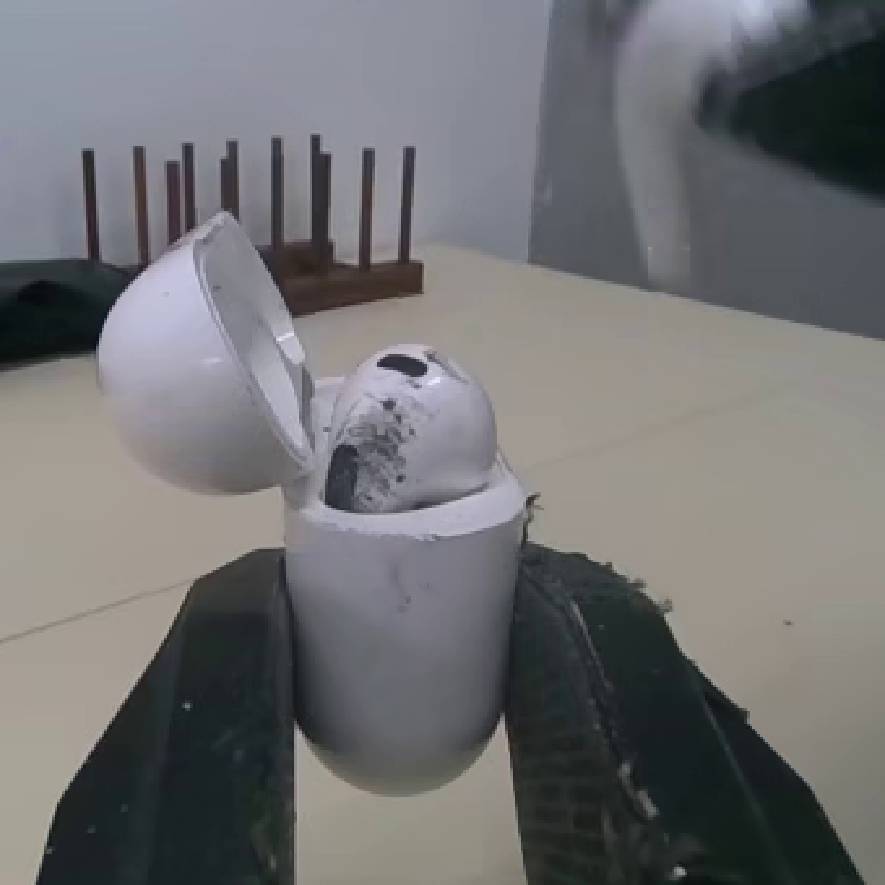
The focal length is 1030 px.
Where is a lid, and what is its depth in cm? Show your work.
Location: (206, 389)
Endpoints: (161, 257), (244, 490)
Apparent size = √((244 − 161)² + (490 − 257)²) = 247 px
True size ≈ 2.0 cm
Distance from the camera = focal length × true size ÷ apparent size = 1030 × 2.0 ÷ 247 = 8.3 cm
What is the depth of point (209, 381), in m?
0.078
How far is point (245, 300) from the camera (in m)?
0.085
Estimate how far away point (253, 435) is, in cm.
7.9
